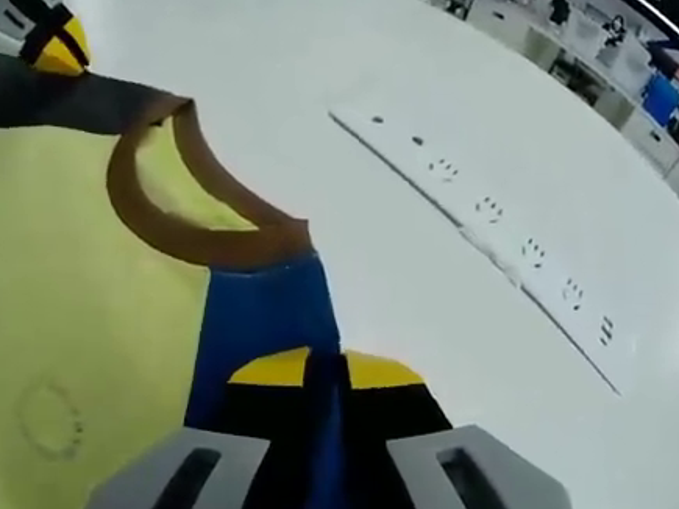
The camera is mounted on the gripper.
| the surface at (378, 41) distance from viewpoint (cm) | 34.5 |
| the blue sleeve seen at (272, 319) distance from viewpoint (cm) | 13.1 |
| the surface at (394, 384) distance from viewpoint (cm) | 8.9 |
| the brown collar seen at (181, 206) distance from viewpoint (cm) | 14.9 |
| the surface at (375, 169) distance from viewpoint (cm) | 20.2 |
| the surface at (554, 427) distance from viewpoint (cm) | 12.9 |
